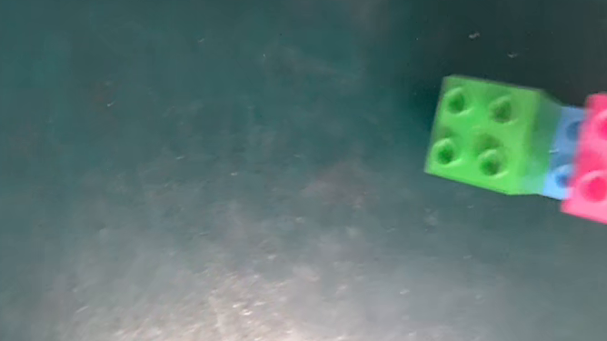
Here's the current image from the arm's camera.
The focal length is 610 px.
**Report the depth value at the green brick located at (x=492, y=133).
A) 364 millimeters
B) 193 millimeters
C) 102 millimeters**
B) 193 millimeters

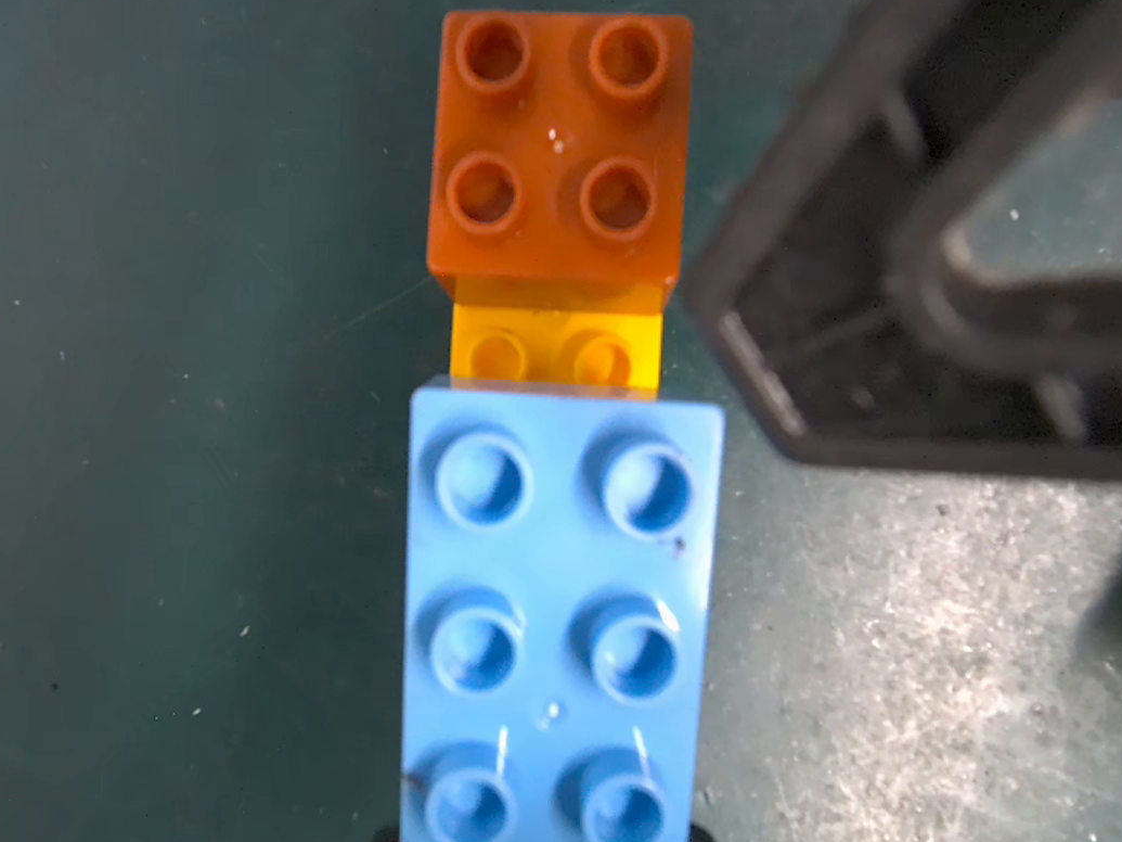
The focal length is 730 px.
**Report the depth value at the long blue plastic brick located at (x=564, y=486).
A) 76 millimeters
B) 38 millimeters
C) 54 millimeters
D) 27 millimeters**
A) 76 millimeters

